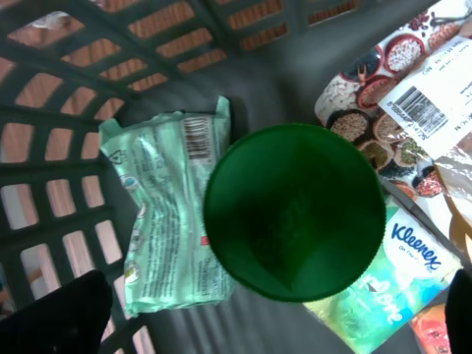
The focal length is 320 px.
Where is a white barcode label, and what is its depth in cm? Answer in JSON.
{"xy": [451, 96], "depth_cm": 15.1}
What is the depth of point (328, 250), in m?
0.113
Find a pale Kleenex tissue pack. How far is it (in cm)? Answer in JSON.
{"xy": [416, 250], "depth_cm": 16.1}
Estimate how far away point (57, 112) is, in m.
0.157
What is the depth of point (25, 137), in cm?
14.8
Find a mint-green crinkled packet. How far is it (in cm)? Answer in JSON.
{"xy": [155, 226], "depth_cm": 18.7}
